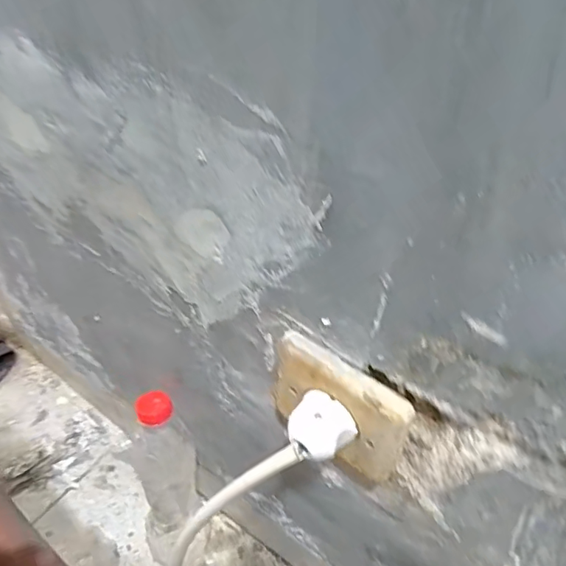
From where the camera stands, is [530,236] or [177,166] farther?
[177,166]

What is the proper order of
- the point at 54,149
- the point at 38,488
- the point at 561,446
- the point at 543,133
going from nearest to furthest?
1. the point at 543,133
2. the point at 561,446
3. the point at 54,149
4. the point at 38,488

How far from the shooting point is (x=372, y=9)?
16.9cm

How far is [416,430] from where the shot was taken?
0.966 ft

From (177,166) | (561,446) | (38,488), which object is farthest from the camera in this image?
(38,488)

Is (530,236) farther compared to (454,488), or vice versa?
(454,488)

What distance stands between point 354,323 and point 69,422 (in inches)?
21.22

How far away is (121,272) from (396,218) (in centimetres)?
25.2

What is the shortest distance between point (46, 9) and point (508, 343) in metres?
0.265

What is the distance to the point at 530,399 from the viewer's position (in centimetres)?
22.6

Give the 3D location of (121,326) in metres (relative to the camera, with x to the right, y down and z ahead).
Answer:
(-0.144, 0.038, 0.465)

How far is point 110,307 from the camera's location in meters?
0.453

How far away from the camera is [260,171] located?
0.797 ft

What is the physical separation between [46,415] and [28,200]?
369 mm

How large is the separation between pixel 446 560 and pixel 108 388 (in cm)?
40.2

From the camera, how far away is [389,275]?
0.234 meters

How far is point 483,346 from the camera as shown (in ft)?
0.739

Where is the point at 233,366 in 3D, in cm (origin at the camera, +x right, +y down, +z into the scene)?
(-3.5, 5.9, 37.3)

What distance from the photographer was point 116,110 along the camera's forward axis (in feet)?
0.916

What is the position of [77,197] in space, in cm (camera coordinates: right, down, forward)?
(-14.6, -6.0, 37.2)

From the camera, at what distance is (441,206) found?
19.7 centimetres

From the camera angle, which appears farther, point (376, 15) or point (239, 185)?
point (239, 185)

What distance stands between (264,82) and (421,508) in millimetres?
255
